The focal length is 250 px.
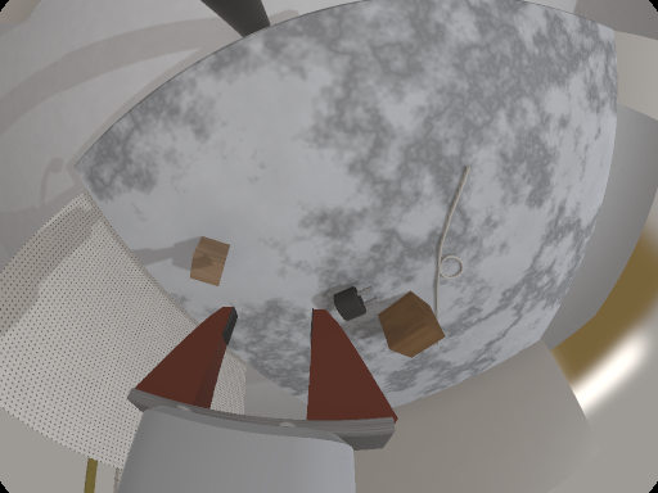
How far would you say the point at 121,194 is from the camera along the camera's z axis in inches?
6.18

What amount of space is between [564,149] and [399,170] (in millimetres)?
219

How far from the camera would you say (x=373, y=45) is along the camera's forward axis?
0.412ft

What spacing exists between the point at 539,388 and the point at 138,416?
3.153 feet

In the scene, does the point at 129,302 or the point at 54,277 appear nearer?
the point at 54,277

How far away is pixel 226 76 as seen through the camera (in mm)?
126

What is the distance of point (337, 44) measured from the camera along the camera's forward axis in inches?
4.86

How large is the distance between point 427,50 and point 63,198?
1389 mm

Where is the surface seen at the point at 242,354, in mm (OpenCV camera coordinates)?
(-118, 148, 307)

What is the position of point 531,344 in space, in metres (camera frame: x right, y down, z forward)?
(0.584, 0.283, 0.521)

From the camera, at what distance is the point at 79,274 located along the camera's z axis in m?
0.328

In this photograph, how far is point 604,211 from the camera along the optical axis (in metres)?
1.185

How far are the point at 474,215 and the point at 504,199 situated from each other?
1.59 inches

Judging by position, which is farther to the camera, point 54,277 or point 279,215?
point 54,277

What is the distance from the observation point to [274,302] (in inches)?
9.86

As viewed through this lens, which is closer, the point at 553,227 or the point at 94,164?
the point at 94,164

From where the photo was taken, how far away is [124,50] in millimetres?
443
